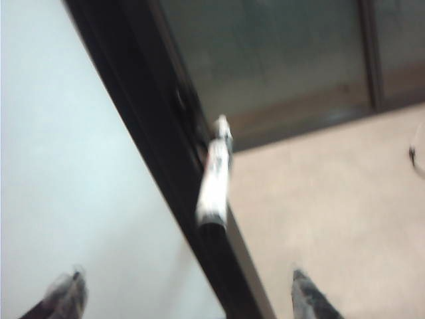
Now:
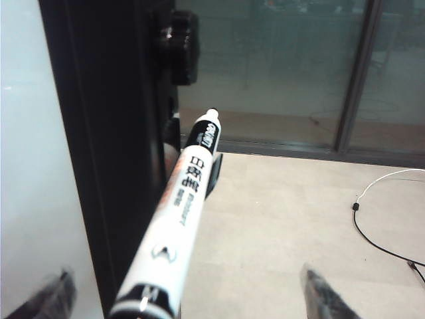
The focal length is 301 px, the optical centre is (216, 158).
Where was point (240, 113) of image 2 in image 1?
[267, 105]
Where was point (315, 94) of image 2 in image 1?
[332, 60]
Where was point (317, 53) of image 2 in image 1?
[320, 22]
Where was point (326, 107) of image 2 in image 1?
[348, 69]
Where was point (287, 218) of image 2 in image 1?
[346, 186]
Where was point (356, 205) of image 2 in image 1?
[412, 149]
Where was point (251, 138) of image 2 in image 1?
[285, 124]
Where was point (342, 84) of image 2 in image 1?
[355, 40]
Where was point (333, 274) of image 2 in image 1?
[408, 223]
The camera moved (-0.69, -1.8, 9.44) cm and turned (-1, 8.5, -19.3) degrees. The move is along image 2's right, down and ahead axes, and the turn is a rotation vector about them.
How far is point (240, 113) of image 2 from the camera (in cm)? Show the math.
Same point in image 1: (267, 105)
Lens distortion: small
Corrected for the turn = (267, 105) rotated by (1, -8.5, 19.3) degrees = (238, 113)
Disparity in x = 238 − 240 = -2 px, too small to triangulate
Estimated depth ≈ 191.8 cm
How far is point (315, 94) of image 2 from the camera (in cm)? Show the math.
Same point in image 1: (332, 60)
Lens distortion: small
Corrected for the turn = (332, 60) rotated by (1, -8.5, 19.3) degrees = (309, 94)
Disparity in x = 309 − 315 = -6 px, too small to triangulate
Estimated depth ≈ 182.1 cm
